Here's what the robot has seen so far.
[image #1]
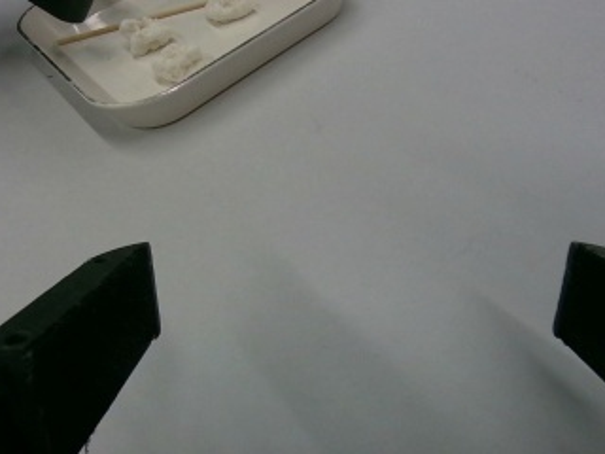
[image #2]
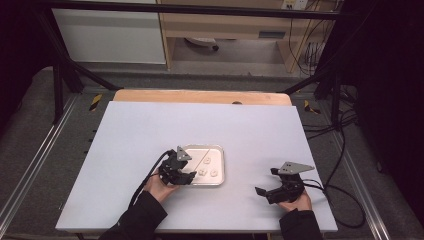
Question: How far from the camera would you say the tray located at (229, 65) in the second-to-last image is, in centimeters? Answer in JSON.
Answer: {"estimate_cm": 18.1}

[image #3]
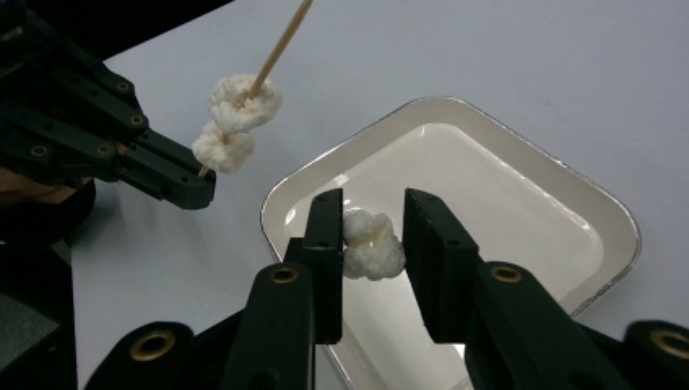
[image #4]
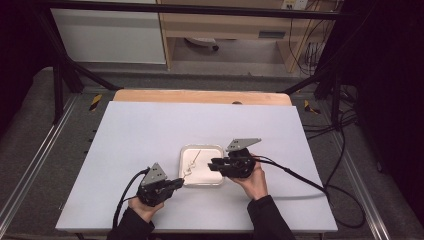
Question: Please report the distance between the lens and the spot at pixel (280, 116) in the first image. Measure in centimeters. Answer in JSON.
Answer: {"estimate_cm": 17.7}

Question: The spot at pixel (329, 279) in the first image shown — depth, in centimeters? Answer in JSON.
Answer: {"estimate_cm": 12.7}

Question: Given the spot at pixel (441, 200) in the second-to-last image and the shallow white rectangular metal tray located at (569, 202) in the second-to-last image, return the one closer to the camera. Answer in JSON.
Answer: {"estimate": "spot at pixel (441, 200) in the second-to-last image"}

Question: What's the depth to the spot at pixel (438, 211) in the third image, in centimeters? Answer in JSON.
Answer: {"estimate_cm": 8.7}

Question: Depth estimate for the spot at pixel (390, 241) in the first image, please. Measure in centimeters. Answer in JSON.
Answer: {"estimate_cm": 13.1}

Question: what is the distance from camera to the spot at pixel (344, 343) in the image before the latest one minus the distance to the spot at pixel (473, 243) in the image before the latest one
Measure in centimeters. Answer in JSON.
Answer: {"estimate_cm": 9.5}

